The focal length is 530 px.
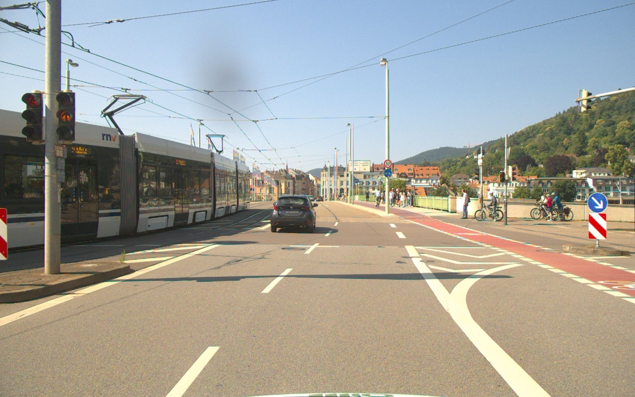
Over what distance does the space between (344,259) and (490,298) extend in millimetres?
5298

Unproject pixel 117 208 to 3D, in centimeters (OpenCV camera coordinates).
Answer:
(-683, 43, 1777)

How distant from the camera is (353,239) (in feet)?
60.8

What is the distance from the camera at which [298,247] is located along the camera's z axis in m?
15.4

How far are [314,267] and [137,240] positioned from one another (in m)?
8.65

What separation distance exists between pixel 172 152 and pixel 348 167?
53.5 meters

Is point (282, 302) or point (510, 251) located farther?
point (510, 251)

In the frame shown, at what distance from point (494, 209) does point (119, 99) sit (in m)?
21.7

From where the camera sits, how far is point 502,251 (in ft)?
49.8

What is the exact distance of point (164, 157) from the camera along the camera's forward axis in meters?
21.5

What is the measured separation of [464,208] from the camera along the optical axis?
111 ft

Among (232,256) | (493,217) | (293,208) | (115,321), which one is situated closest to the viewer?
(115,321)

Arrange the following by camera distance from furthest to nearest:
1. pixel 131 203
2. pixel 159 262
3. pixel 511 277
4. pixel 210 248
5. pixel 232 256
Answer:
pixel 131 203 → pixel 210 248 → pixel 232 256 → pixel 159 262 → pixel 511 277

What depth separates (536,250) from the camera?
15.5 m

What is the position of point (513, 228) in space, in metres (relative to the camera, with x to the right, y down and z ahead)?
(9.44, 1.55, 26.45)

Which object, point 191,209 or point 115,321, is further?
point 191,209

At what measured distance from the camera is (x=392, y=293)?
333 inches

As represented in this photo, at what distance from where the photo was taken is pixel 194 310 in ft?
23.3

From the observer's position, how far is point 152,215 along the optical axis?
66.0ft

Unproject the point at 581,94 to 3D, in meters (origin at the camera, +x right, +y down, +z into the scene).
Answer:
(10.90, -4.06, 22.49)

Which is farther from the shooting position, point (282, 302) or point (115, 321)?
point (282, 302)

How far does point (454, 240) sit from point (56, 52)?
1404 cm

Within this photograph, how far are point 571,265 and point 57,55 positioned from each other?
11499mm
